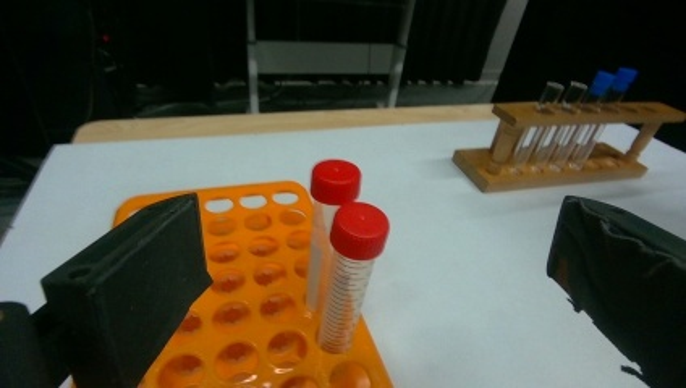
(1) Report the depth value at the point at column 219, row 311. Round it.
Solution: ~17 centimetres
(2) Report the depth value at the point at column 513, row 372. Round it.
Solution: ~21 centimetres
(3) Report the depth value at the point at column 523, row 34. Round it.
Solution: ~144 centimetres
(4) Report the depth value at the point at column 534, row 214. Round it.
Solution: ~35 centimetres
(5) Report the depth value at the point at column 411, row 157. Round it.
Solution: ~42 centimetres
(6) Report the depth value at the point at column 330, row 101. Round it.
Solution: ~212 centimetres
